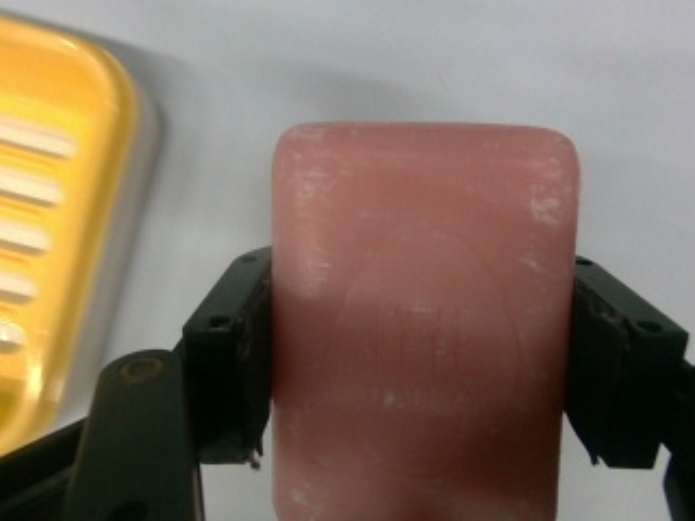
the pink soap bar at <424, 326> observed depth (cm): 7.7
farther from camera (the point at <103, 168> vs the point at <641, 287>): point at <641, 287>
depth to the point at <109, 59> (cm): 14.4
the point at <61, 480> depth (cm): 6.1
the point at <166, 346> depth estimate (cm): 17.9
